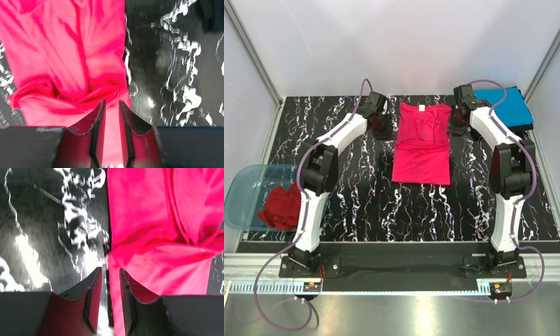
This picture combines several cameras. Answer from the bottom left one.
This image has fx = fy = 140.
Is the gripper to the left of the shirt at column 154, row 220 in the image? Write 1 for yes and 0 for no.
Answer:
1
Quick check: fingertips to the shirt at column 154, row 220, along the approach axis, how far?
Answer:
7.8 cm.
